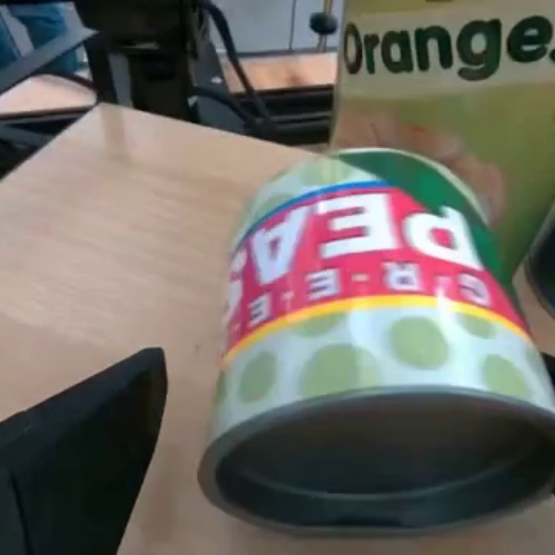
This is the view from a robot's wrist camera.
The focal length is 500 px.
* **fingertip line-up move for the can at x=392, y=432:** 0.007m to the right, then 0.002m down
